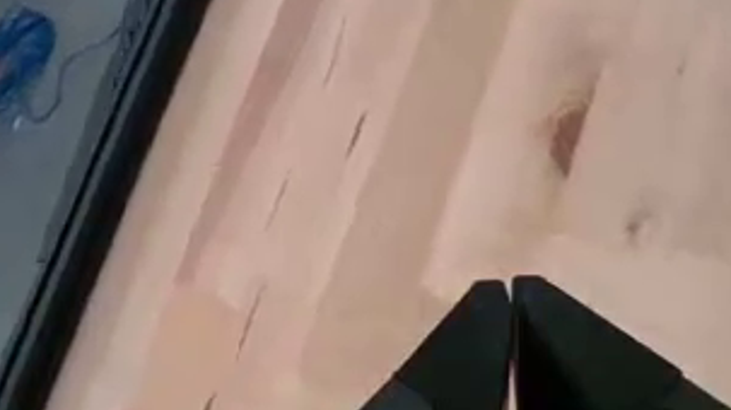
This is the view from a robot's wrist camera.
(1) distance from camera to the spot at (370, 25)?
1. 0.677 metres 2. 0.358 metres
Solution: 2
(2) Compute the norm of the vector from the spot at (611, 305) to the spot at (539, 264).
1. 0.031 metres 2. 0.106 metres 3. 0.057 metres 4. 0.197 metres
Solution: 1
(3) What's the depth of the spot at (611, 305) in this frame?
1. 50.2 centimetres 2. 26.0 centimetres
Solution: 2
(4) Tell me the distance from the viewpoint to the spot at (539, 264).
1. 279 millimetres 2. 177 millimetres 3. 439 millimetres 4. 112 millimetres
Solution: 1
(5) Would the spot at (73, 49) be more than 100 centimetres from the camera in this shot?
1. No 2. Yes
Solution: 2
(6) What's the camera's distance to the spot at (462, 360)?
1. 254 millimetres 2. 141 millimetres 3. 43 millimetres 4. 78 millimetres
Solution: 4
